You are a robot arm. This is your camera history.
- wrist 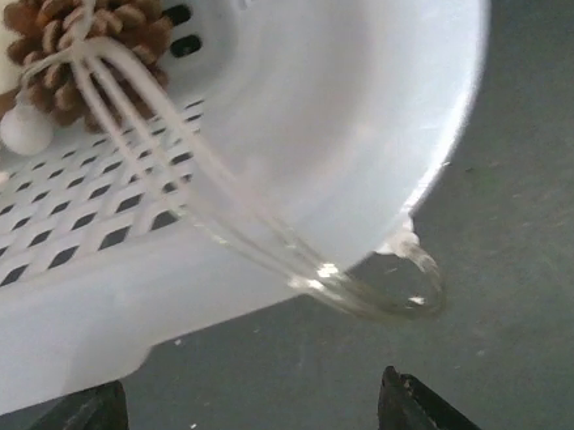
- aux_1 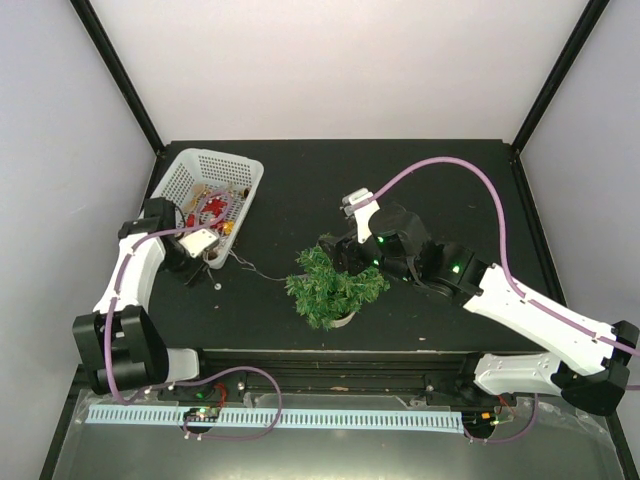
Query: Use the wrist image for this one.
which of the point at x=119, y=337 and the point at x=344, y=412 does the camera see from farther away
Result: The point at x=344, y=412.
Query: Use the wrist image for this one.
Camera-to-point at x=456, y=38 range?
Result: 6.6 centimeters.
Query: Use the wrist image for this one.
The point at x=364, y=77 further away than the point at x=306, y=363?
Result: Nope.
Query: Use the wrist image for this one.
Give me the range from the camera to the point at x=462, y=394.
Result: 20.1 centimeters.
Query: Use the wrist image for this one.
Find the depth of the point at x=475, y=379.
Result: 19.9 centimeters.
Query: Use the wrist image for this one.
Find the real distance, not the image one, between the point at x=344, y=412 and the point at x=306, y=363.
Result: 2.6 centimeters.
